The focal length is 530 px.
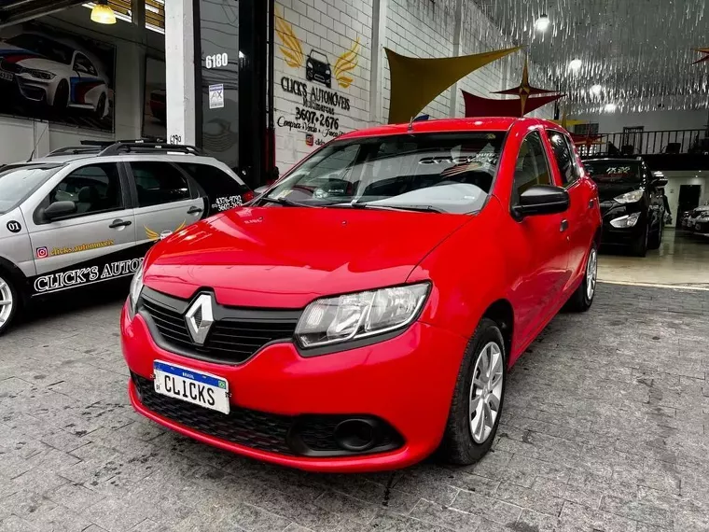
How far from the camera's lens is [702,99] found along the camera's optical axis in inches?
935

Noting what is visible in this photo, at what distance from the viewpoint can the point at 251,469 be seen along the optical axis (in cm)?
216

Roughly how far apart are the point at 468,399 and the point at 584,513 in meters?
0.55

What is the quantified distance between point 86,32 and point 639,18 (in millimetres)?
12833

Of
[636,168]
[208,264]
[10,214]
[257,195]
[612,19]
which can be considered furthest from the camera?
[612,19]

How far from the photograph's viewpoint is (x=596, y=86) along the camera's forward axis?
2033 cm

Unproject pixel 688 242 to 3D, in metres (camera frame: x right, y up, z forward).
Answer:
(8.25, 0.59, 13.05)

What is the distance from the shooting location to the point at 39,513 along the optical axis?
1.87 m

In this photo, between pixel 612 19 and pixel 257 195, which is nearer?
pixel 257 195

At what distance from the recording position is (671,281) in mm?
6484

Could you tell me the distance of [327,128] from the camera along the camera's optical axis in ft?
30.0

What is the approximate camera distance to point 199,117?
7207mm

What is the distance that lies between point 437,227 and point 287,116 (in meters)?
6.52

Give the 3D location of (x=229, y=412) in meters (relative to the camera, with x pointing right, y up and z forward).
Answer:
(-0.44, -0.51, 1.85)

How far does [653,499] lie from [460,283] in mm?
1076

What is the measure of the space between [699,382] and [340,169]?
8.11ft

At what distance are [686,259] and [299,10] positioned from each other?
7542 millimetres

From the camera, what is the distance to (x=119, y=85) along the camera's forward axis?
41.6ft

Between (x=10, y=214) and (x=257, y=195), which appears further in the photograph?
(x=10, y=214)

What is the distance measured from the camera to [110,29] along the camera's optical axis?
1217cm

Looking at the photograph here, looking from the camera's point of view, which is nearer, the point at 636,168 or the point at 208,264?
the point at 208,264

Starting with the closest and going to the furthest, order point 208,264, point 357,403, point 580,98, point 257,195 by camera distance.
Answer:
point 357,403 < point 208,264 < point 257,195 < point 580,98

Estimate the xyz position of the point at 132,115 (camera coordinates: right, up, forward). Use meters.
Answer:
(-5.49, 3.72, 13.02)
